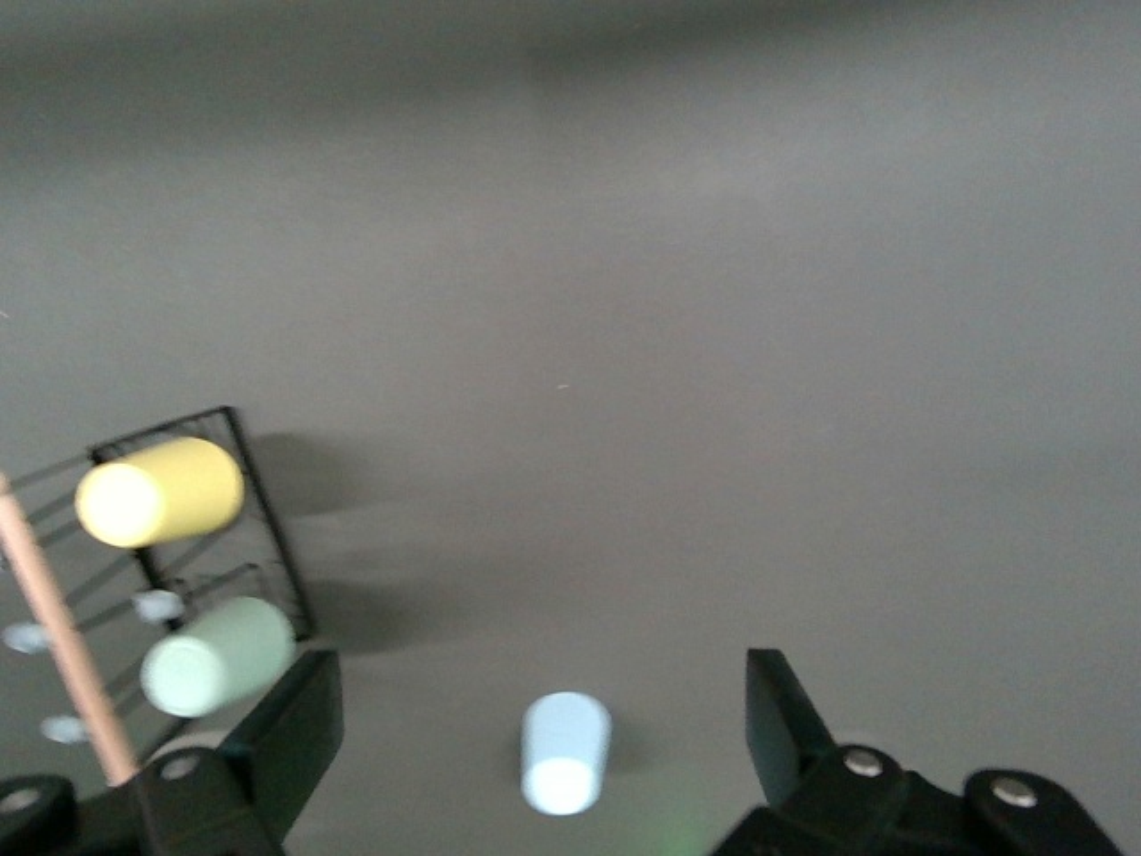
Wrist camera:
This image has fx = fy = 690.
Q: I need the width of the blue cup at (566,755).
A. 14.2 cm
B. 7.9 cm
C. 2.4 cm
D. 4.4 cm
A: B
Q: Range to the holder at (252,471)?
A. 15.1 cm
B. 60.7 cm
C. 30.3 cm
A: B
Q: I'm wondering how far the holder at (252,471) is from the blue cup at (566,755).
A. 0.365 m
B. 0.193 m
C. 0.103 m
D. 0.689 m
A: A
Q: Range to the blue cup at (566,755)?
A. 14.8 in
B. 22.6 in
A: B
